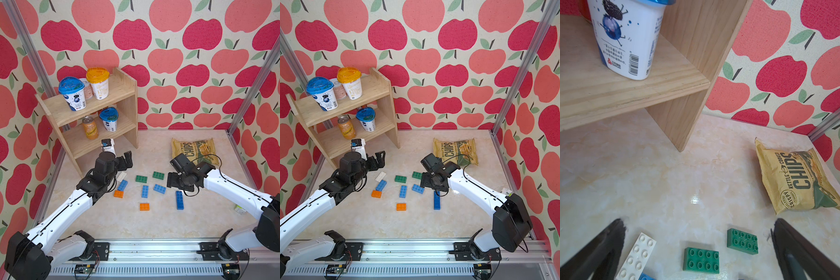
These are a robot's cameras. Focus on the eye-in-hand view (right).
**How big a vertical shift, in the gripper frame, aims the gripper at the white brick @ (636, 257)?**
19.1 centimetres down

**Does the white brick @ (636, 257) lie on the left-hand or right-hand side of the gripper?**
left

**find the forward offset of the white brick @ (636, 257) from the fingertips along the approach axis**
8.3 centimetres

